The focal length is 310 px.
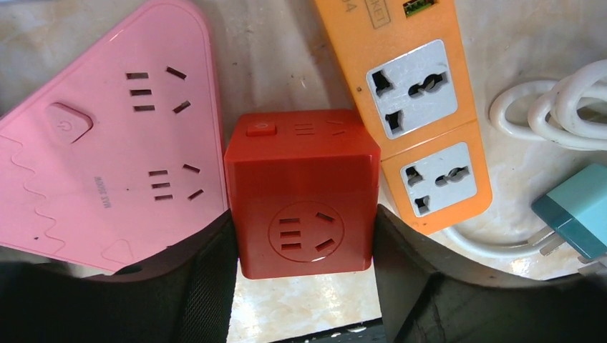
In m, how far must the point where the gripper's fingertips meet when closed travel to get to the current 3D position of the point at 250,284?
0.10

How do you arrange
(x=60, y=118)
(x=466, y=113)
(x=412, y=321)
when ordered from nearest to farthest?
(x=412, y=321)
(x=60, y=118)
(x=466, y=113)

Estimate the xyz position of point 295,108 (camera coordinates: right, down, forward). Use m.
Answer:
(-0.007, -0.033, 0.163)

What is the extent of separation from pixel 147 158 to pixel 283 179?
0.06m

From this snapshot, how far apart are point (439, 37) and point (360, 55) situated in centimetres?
3.3

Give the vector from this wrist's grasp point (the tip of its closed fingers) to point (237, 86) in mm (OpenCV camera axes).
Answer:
(-36, -62, 6)

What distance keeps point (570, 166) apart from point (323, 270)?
17.7 centimetres

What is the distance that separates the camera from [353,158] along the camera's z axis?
0.11m

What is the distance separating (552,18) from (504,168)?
8.4 centimetres

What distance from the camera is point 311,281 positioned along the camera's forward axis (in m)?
0.22

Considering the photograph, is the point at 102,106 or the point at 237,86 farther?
the point at 237,86

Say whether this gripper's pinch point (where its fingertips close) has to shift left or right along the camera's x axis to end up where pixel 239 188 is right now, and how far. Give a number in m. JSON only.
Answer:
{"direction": "left", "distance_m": 0.026}

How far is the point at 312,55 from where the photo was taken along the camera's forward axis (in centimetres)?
15.2

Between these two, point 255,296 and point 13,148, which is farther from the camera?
point 255,296

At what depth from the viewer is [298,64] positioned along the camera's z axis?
15.3cm

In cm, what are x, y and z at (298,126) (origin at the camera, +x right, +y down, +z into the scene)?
(-0.4, -2.1, 14.0)

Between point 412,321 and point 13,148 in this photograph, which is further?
point 13,148

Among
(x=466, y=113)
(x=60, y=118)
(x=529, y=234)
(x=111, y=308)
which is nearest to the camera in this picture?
(x=111, y=308)

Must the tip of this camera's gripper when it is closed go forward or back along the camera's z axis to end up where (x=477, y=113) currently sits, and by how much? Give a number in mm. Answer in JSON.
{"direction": "forward", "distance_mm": 24}

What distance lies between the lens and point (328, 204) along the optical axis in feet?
0.39

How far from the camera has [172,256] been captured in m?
0.08

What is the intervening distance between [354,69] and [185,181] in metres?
0.09

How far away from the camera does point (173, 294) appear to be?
6.6 cm

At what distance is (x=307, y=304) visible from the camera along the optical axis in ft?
0.76

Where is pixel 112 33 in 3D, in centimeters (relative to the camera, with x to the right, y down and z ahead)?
(-7.1, -5.0, 11.0)

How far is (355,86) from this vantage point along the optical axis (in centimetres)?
12.9

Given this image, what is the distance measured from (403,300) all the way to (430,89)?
0.09m
